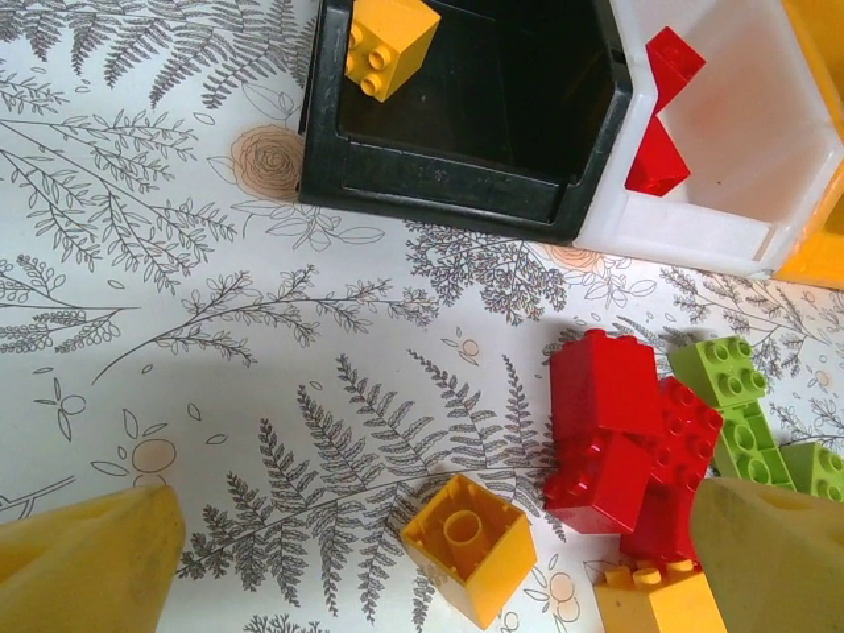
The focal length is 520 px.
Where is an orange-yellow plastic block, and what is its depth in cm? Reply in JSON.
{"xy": [467, 540], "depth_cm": 17.4}
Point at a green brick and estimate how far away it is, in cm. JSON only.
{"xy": [716, 368], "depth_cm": 24.0}
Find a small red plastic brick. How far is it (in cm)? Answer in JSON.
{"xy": [596, 491], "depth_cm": 18.2}
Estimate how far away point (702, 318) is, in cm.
27.7
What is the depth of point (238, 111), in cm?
22.7
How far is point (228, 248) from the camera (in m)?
0.202
